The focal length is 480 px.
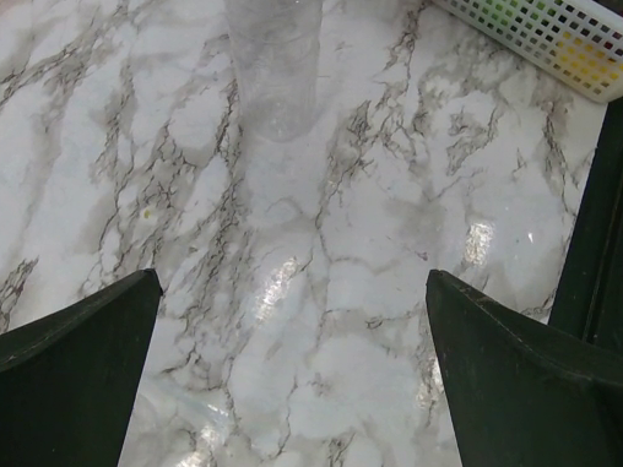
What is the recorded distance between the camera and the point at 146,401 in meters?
0.336

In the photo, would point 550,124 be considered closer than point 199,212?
No

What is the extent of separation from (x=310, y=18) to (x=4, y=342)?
271mm

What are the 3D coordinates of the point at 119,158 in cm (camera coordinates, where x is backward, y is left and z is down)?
(-40.2, 16.2, -6.3)

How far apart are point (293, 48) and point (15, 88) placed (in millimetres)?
271

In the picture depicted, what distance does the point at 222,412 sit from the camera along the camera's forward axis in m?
0.336

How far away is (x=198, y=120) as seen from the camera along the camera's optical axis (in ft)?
1.377

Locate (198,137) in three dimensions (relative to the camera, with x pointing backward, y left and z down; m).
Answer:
(-0.414, 0.098, -0.083)

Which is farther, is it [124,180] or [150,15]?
[150,15]

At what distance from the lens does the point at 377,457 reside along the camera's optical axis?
13.11 inches

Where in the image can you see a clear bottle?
[271,44]

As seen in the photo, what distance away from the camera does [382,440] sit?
337mm

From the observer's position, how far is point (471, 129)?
435mm

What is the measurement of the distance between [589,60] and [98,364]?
0.454m

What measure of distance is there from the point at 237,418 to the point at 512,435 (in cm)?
27.7

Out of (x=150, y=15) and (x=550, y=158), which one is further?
(x=150, y=15)

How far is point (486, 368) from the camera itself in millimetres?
102

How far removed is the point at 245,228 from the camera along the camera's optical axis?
0.387m
